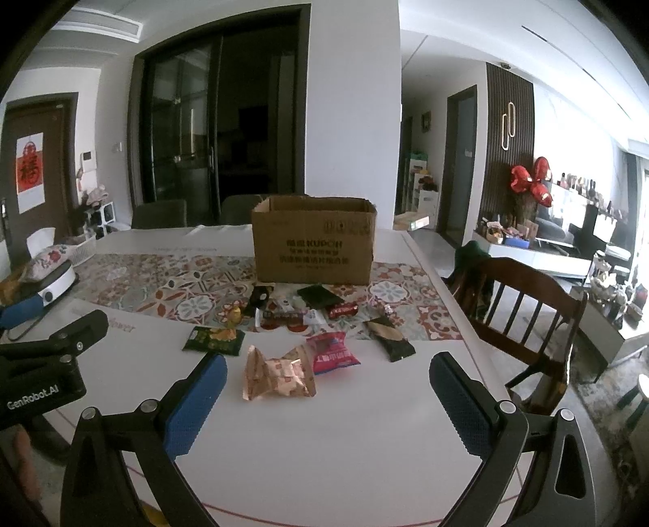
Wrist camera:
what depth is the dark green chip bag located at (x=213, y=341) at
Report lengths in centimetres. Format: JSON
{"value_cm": 32.8}
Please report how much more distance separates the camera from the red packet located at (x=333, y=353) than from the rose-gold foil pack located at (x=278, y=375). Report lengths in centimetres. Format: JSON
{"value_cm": 4.7}
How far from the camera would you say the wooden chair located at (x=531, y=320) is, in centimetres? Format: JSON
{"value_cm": 44.6}
